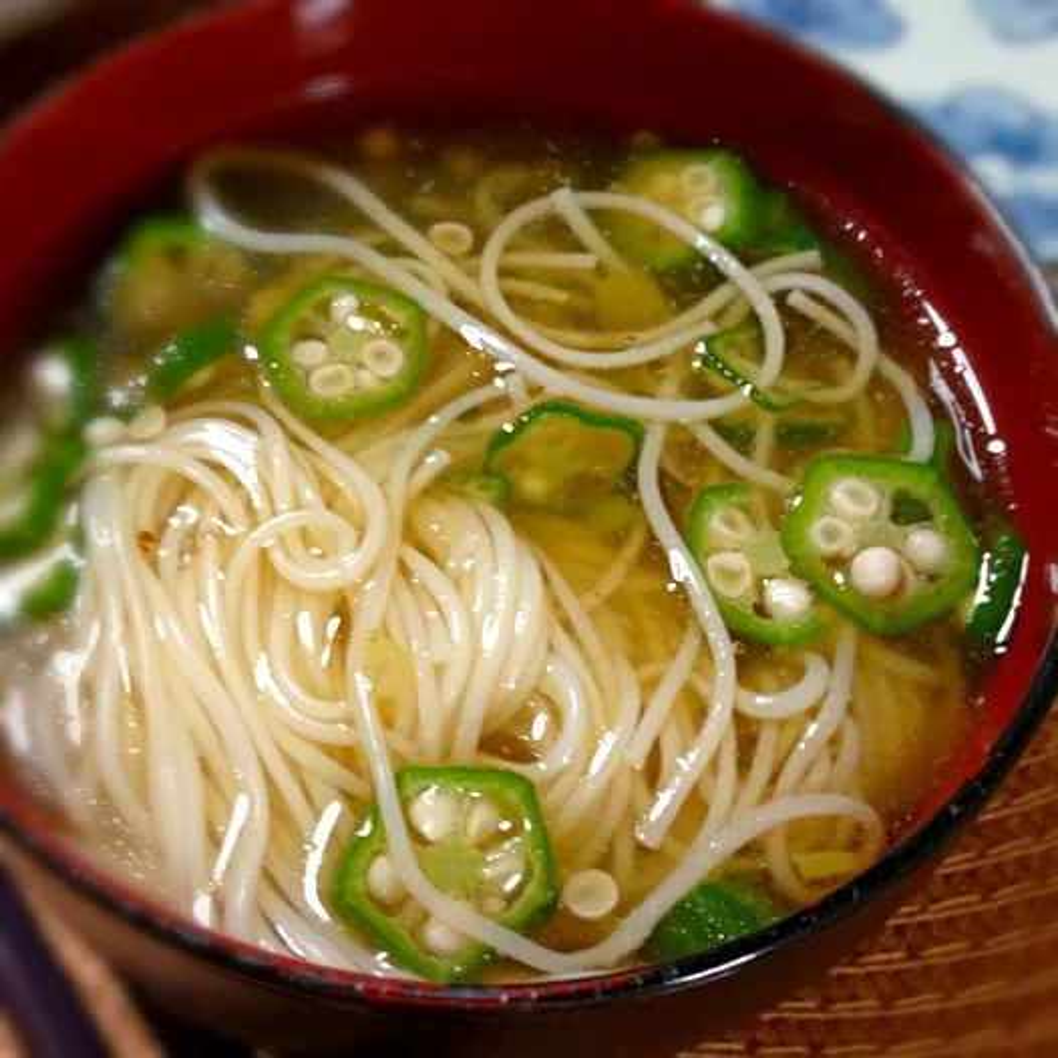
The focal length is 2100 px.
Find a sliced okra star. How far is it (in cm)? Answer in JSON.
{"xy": [459, 861], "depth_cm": 20.6}
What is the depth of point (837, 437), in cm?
23.7
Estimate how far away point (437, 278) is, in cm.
24.6
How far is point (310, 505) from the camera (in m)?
0.227
